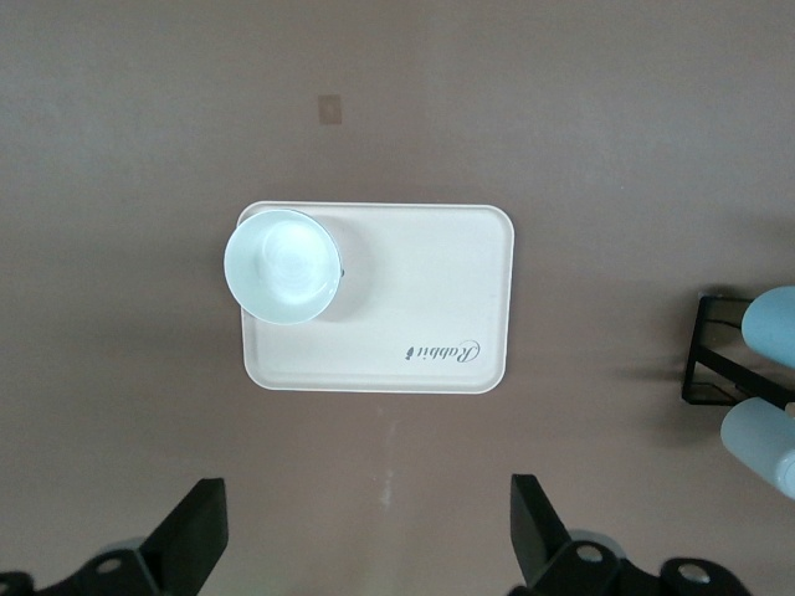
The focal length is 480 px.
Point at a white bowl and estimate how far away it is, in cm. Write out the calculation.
Pixel: (282, 263)
Opposite edges: (264, 211), (301, 322)
Size in pixels = √((301 - 264)² + (322 - 211)²) = 117 px
Actual size ≈ 12.0 cm
Depth = focal length · actual size / size in pixels = 480 · 12.0 / 117 = 49.2 cm
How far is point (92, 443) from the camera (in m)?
0.603
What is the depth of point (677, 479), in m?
0.604
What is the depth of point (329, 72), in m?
0.502
